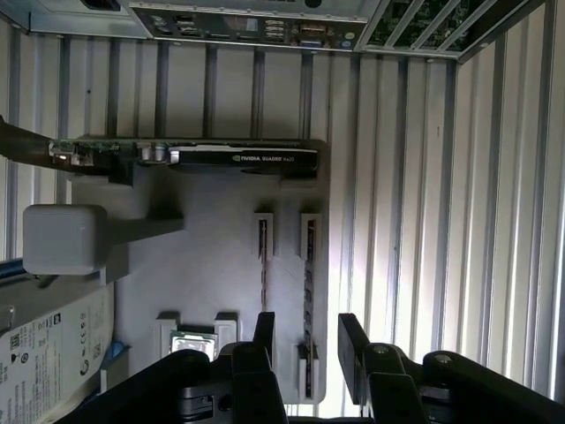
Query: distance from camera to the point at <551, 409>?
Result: The point at <551, 409> sits about 8.2 cm away.
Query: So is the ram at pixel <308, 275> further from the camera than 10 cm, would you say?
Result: Yes.
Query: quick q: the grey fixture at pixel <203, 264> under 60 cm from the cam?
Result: Yes.
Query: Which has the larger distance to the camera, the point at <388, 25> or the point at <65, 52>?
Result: The more distant is the point at <65, 52>.
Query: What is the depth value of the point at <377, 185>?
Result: The point at <377, 185> sits about 28.6 cm away.
